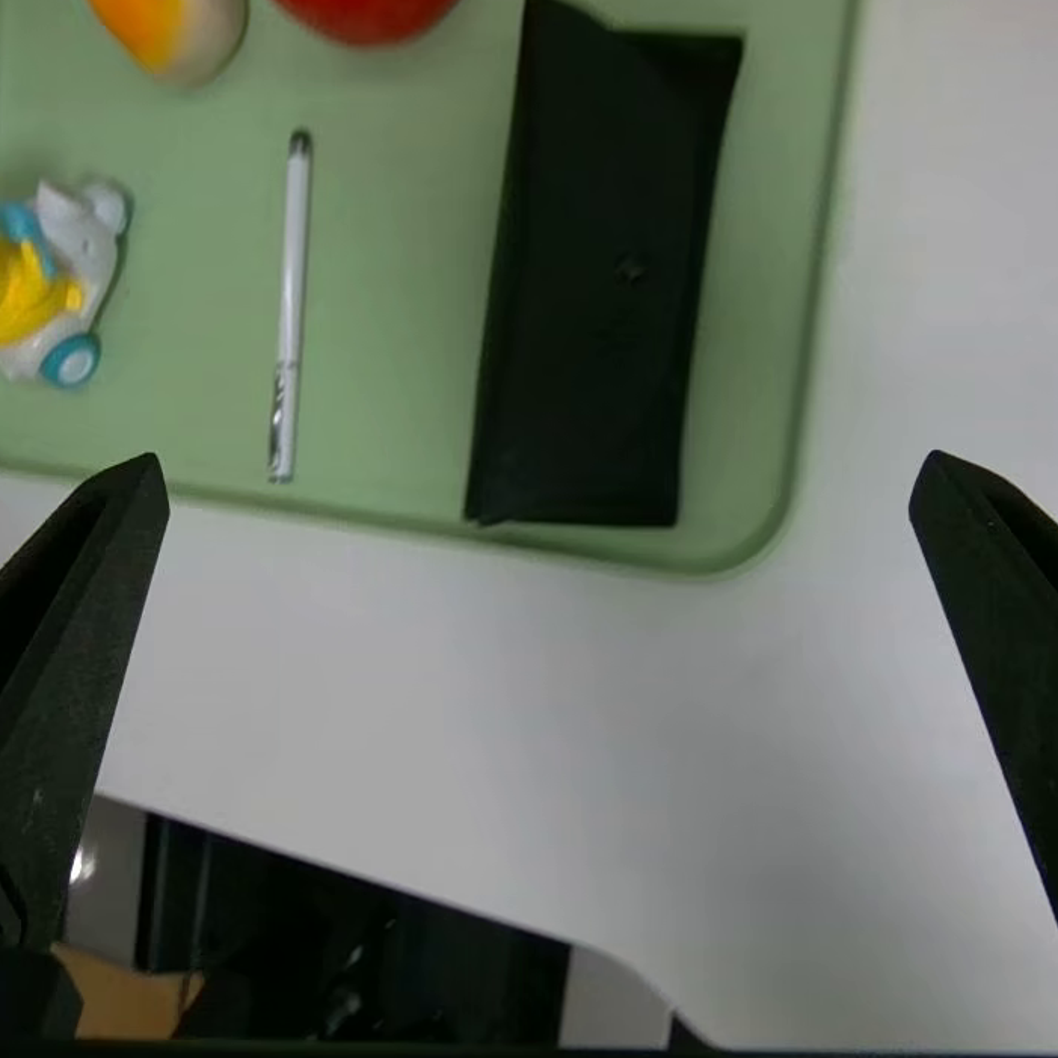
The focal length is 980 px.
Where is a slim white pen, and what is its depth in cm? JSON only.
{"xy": [299, 138], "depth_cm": 39.3}
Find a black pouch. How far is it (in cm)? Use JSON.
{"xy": [621, 100], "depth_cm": 31.3}
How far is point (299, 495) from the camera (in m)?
0.40
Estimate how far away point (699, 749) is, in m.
0.34
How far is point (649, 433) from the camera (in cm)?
32.2
